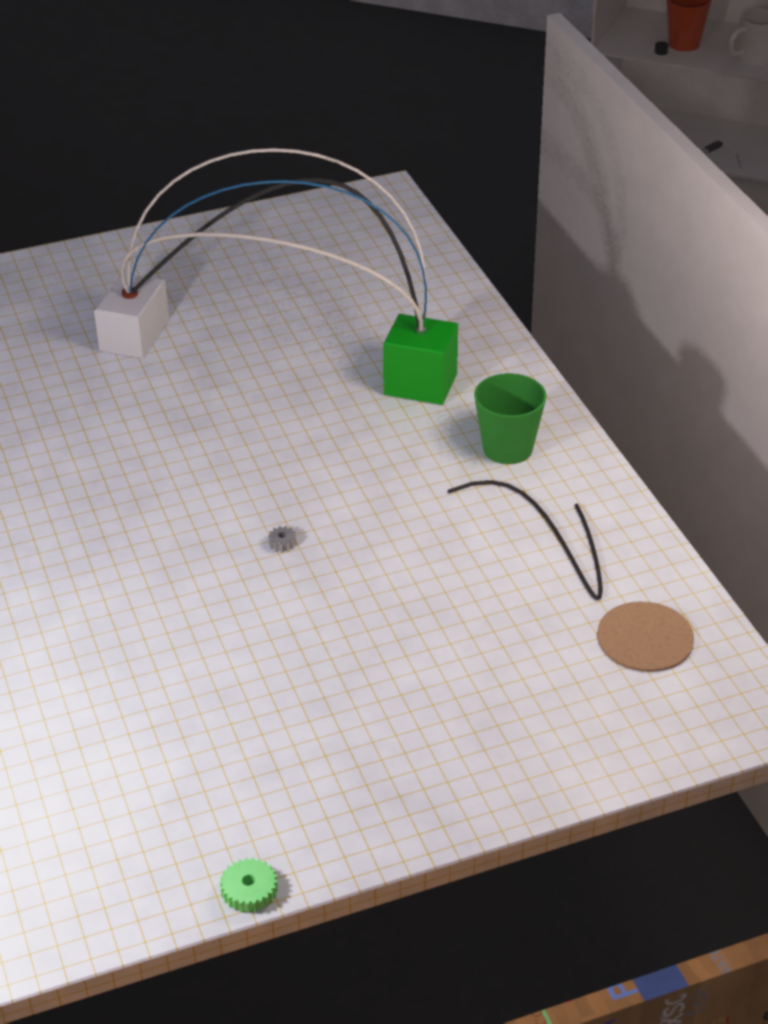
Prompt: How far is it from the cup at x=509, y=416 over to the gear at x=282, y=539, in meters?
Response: 0.30

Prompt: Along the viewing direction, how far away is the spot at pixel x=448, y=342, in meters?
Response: 2.21

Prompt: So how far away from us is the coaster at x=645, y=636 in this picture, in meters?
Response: 1.93

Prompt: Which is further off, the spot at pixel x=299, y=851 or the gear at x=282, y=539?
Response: gear at x=282, y=539

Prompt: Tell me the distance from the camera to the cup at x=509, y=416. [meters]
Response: 2.10

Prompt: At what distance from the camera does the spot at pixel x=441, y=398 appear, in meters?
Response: 2.24

